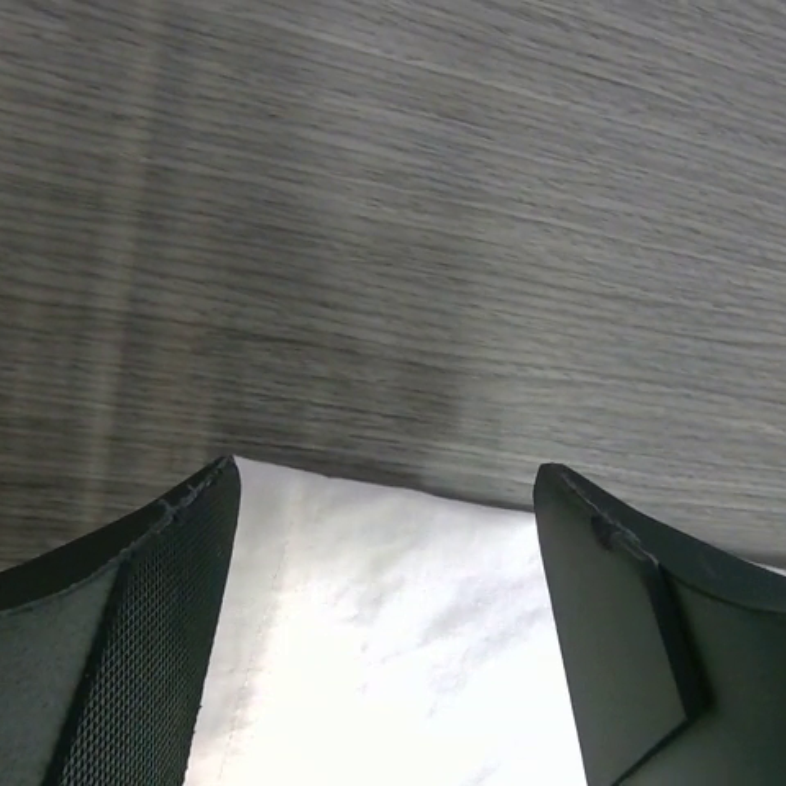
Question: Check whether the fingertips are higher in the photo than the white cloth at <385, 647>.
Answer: yes

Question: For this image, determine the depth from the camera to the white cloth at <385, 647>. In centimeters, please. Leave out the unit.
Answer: 18.5

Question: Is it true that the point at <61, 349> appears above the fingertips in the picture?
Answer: yes

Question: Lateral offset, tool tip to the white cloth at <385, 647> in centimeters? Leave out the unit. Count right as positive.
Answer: -0.3

